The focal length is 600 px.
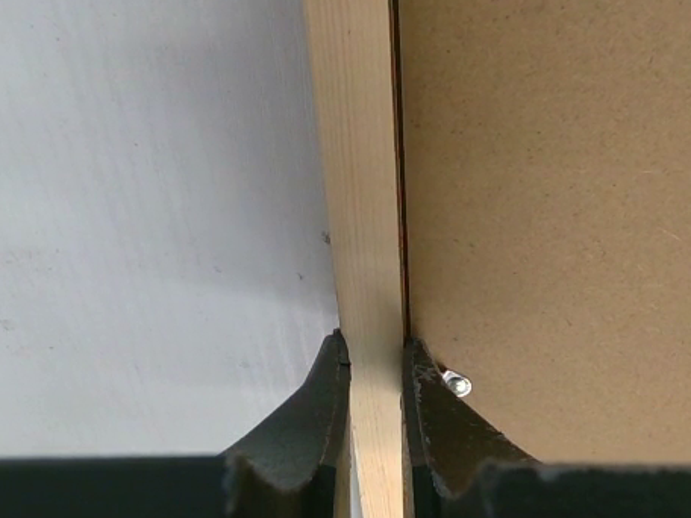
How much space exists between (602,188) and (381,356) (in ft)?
0.204

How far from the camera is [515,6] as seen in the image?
117 millimetres

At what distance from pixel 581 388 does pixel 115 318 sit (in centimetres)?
13.1

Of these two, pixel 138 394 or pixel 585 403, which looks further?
pixel 138 394

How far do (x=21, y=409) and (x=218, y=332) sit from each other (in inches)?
3.30

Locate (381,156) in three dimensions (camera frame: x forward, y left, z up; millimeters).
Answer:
(124, -7, 20)

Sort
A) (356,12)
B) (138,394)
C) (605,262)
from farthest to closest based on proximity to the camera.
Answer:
(138,394) > (605,262) > (356,12)

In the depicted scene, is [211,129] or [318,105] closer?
[318,105]

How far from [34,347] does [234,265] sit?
0.248 ft

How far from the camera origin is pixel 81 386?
198mm

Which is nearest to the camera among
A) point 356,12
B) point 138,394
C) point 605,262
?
point 356,12

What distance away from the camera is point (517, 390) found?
0.531 feet

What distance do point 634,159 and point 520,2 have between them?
0.040 metres

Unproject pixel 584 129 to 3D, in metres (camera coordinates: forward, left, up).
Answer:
(0.126, -0.050, 0.027)

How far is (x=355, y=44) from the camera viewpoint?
0.116 m

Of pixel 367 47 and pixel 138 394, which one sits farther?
pixel 138 394

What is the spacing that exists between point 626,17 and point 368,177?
5.8cm

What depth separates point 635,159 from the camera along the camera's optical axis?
0.415 ft

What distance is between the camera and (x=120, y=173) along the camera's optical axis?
0.155 m

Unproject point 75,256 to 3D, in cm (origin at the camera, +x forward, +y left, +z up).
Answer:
(17.1, 7.2, 0.0)

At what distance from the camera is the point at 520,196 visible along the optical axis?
13.5 centimetres

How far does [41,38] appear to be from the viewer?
141mm

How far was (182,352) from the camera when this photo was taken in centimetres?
18.3
